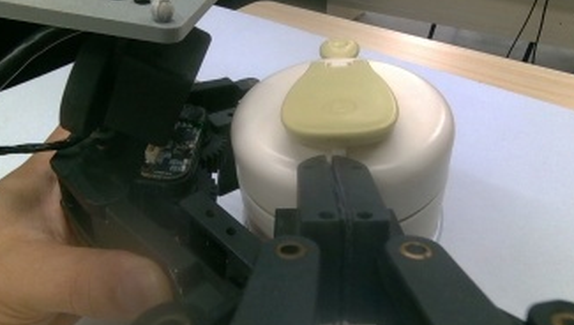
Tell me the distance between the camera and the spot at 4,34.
26.9 in.
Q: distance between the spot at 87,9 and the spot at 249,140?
2.0 in.
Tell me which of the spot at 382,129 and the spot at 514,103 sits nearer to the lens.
The spot at 382,129.
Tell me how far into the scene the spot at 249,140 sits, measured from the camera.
4.4 in.
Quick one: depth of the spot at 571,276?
7.8 in.
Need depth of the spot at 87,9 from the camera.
3.7 in.
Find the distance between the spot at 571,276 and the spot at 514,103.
6.5 in.
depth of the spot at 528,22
48.0 in.
